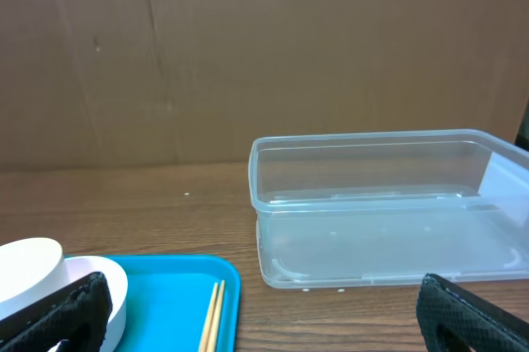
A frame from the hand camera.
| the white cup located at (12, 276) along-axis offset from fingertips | 0.11 m |
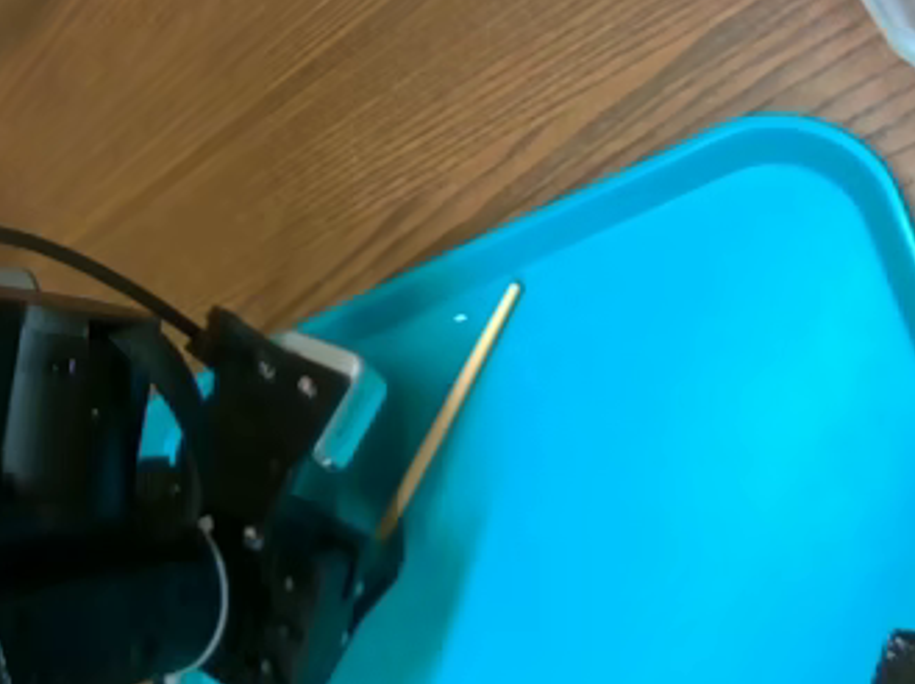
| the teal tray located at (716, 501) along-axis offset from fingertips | 0.21 m |
